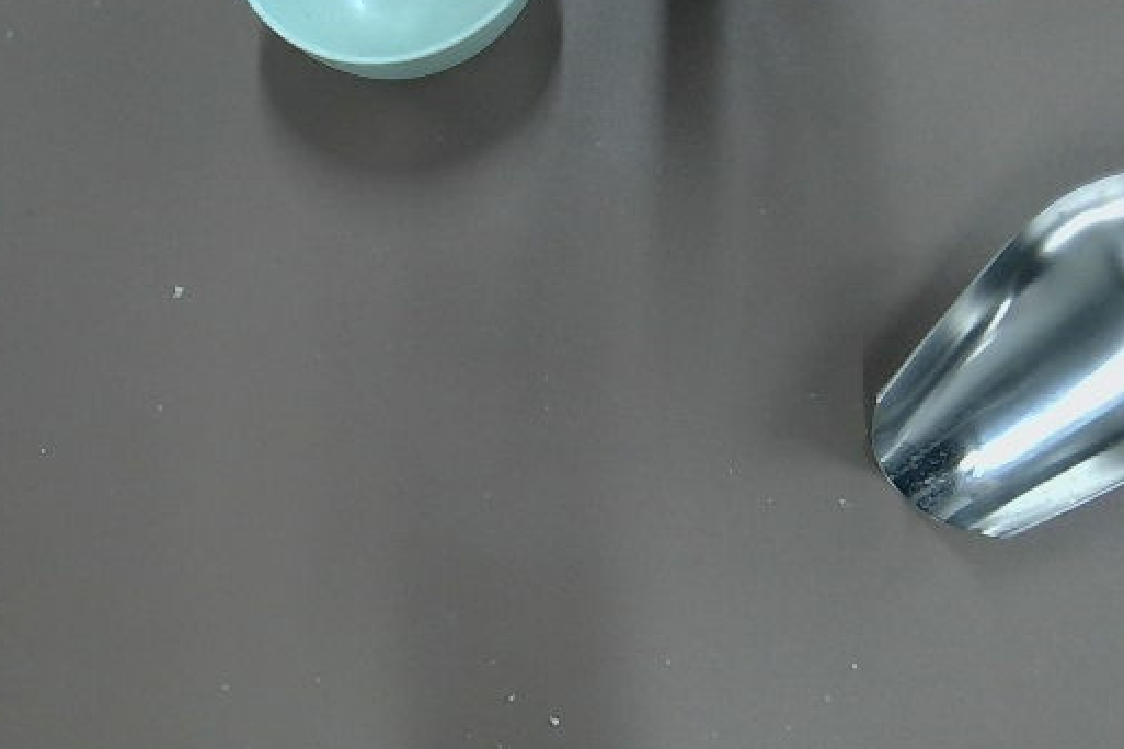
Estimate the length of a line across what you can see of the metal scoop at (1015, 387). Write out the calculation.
Real size ≈ 10.7 cm
Endpoints: (1015, 237), (1015, 533)
Apparent size = 533 - 237 = 296 px
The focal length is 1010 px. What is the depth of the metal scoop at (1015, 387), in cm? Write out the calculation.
Depth = focal length · real size / apparent size = 1010 · 10.7 / 296 = 36.5 cm
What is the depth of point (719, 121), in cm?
42.0
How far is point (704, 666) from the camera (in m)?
0.401
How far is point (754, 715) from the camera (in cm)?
39.6
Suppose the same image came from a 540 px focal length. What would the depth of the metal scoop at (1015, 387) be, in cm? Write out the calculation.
Depth = focal length · real size / apparent size = 540 · 10.7 / 296 = 19.5 cm
